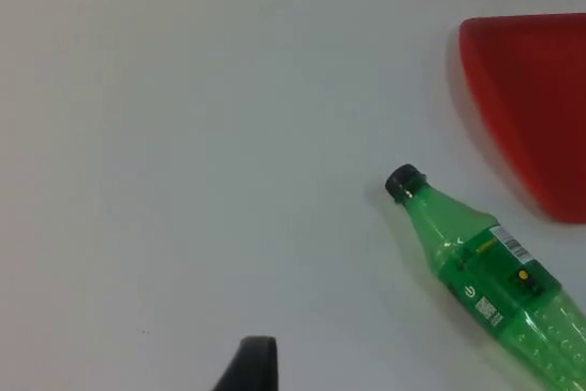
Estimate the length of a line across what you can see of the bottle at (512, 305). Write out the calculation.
Actual span ~ 5.6 cm
Edge pixels: (486, 329), (548, 273)
Span in pixels = sqrt((548 - 486)**2 + (329 - 273)**2) = 84 px
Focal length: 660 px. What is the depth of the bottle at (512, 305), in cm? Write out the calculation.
Distance = focal length * actual span / span in pixels = 660 * 5.6 / 84 = 44.0 cm
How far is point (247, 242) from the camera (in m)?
0.499
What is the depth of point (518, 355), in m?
0.438
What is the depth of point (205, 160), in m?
0.543
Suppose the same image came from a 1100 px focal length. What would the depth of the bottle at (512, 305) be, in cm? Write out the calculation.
Distance = focal length * actual span / span in pixels = 1100 * 5.6 / 84 = 73.3 cm
